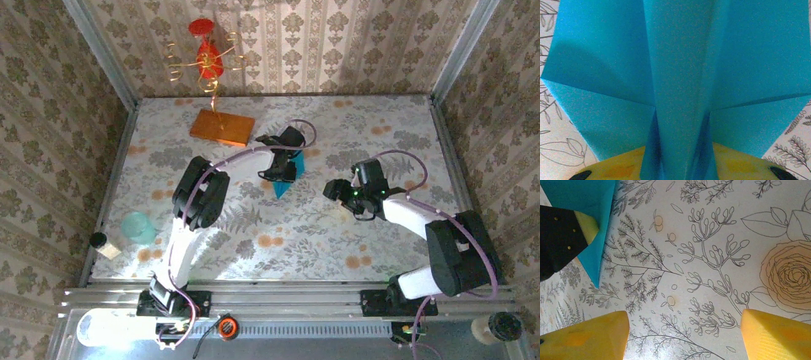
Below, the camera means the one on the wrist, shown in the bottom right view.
(1) up or down, tool frame, gripper line to the plane at (577, 184), how far
Tell me briefly.
Solution: Looks like 2.3 in up.
(2) Estimate how far the plane at (577, 184) sits to the left or right of the gripper tips. Tell me briefly.
Solution: 4.7 in left, roughly.
(3) How far in front of the end effector tip, along its axis, is the plane at (577, 184)? Tell me briefly.
Solution: About 5.7 in, forward only.
